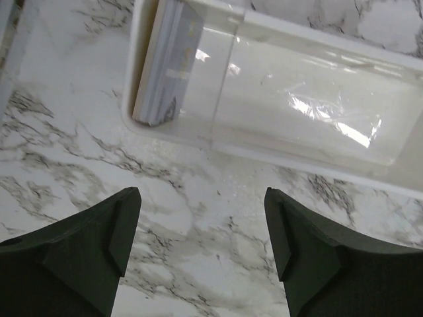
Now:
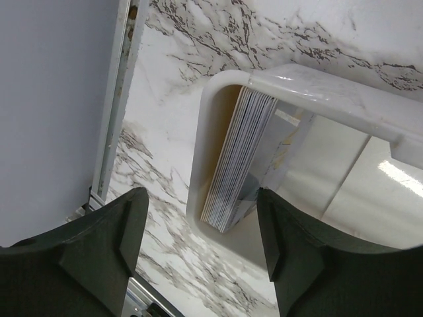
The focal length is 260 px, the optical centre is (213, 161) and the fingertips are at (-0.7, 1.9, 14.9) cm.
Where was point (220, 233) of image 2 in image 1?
[149, 126]
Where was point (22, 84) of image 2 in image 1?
out of view
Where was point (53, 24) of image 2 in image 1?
out of view
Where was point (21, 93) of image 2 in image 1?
out of view
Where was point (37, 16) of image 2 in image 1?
out of view
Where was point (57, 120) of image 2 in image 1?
out of view
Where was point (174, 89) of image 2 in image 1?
[79, 42]
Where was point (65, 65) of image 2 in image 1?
out of view
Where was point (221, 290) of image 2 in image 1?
[136, 250]
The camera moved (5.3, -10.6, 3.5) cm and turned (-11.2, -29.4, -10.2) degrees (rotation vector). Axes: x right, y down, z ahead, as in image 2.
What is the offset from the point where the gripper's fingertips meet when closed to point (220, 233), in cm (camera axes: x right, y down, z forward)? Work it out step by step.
Same point in image 1: (149, 126)
Lens distortion: small
With the camera's turn undone = (149, 126) rotated by (11.2, 29.4, 10.2) degrees = (298, 71)
Parallax in y = 71 - 233 = -162 px
Pixels from centre = 71 - 161 = -90 px
Depth = (focal length * move down - pixels from centre * move ahead) / parallax = (260 * (-10.6) - (-90) * 3.5) / (-162) = (-2756 - (-315)) / (-162) = -2441 / (-162) = 15.1 cm
Right of the camera = (x - centre x) * depth / focal length = (220 - 213) * 15.1 / 260 = 0.4 cm
Down from the camera = (y - centre y) * depth / focal length = (233 - 161) * 15.1 / 260 = 4.2 cm
Offset = (right, down, depth) - fingertips = (0.4, 4.2, 15.1) - (-0.7, 1.9, 14.9) = (1.1, 2.3, 0.2) cm
Would the fingertips close on that exact spot? maybe
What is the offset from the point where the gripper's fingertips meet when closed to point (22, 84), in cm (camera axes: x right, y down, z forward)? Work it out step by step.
Same point in image 1: out of view, so can't triangulate
Depth by eye ~ 19.8 cm
Right of the camera ~ -14.8 cm
Down from the camera ~ -6.0 cm
Offset = (right, down, depth) - fingertips = (-14.8, -6.0, 19.8) - (-0.7, 1.9, 14.9) = (-14.1, -7.9, 4.9) cm
Would the fingertips close on that exact spot? no
